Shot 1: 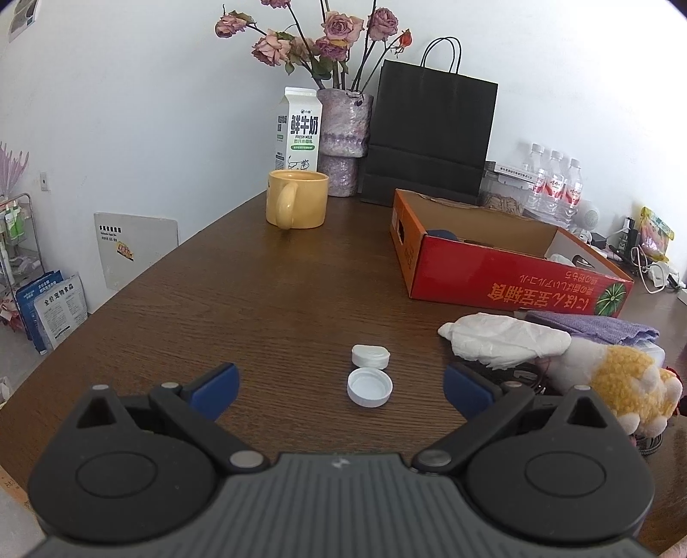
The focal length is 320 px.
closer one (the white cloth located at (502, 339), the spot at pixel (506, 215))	The white cloth located at (502, 339).
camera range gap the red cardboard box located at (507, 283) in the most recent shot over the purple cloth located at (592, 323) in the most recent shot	3 inches.
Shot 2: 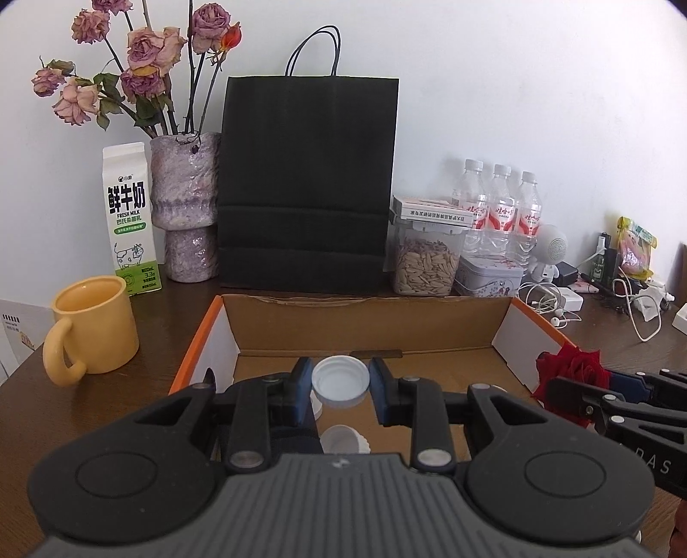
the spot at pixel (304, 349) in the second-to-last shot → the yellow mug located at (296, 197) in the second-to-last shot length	11 inches.
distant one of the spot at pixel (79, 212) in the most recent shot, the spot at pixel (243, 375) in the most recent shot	The spot at pixel (79, 212) in the most recent shot.
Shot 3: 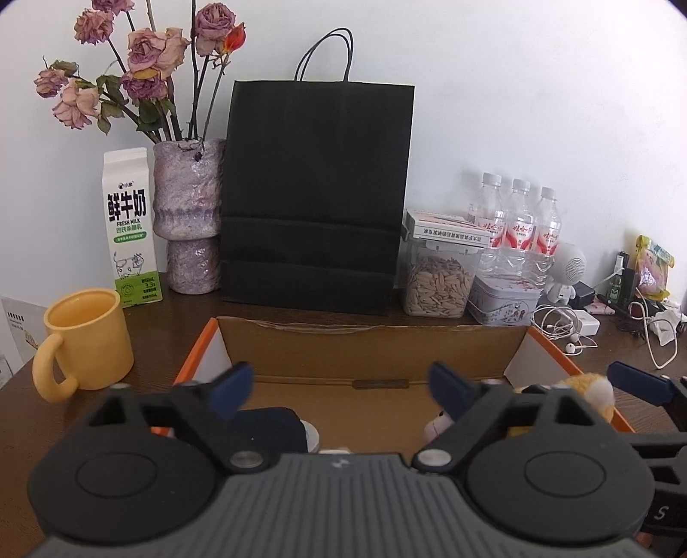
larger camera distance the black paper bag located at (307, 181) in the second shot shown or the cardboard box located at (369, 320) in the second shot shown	The black paper bag.
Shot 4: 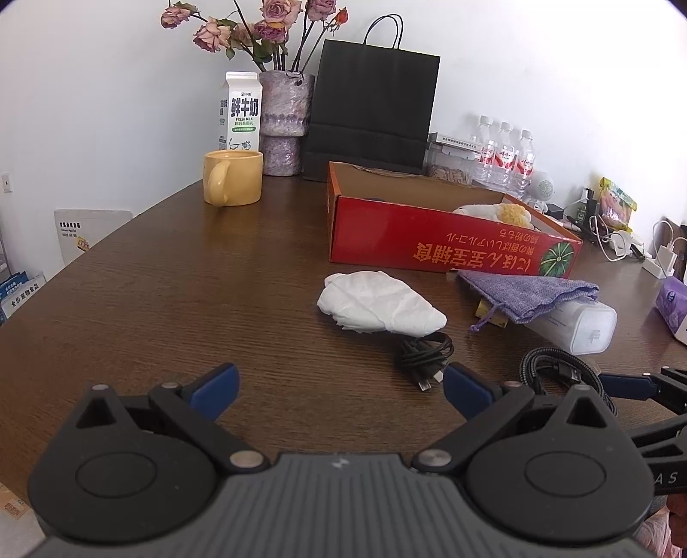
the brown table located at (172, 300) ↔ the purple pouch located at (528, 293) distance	12 inches.
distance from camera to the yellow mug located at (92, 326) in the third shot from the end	9 inches.
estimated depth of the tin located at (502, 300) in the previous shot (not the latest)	17 inches.
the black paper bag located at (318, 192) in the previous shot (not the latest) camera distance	16 inches.
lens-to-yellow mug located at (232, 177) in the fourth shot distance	17 inches.
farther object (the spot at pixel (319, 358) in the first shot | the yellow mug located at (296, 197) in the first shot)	The yellow mug located at (296, 197) in the first shot.
